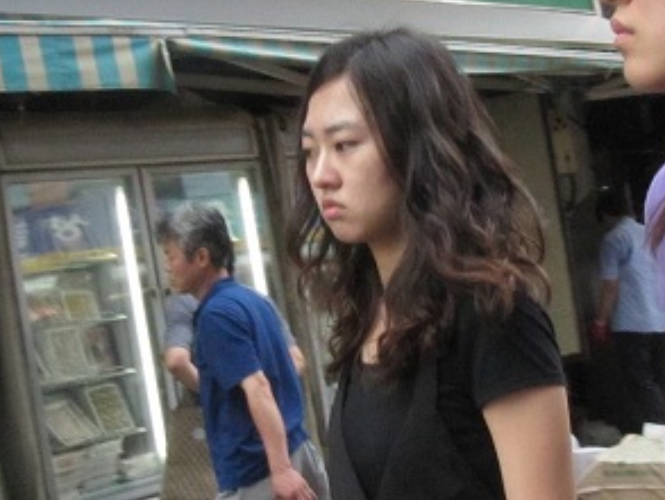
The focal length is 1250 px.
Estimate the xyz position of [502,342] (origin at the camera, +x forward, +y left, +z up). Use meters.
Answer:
(1.95, -0.27, -0.14)

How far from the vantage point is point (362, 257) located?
2326 millimetres

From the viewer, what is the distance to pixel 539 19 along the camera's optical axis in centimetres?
881

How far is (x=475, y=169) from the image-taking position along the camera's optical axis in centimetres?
217

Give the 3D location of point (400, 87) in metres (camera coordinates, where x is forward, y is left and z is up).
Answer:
(2.17, -0.12, 0.28)

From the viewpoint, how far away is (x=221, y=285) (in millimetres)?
4520

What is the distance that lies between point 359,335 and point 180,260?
2.45 metres

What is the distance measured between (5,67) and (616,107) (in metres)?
6.82

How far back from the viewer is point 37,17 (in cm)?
584

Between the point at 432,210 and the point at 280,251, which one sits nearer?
the point at 432,210

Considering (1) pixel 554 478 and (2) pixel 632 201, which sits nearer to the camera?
(1) pixel 554 478

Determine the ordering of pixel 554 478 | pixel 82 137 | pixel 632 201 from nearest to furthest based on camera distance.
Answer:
pixel 554 478 < pixel 82 137 < pixel 632 201

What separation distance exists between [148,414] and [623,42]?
5.25 m

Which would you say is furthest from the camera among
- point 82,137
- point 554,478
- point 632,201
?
point 632,201

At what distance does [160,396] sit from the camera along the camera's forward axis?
20.7ft

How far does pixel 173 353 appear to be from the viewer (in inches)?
208

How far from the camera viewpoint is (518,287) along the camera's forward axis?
2.00 metres

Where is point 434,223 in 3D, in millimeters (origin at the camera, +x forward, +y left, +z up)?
(2070, -170, 43)

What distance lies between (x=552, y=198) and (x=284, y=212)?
10.7ft

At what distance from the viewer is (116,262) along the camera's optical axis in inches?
250

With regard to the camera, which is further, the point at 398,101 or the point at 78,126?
the point at 78,126

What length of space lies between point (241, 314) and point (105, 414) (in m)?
2.13

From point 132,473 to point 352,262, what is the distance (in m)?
4.14
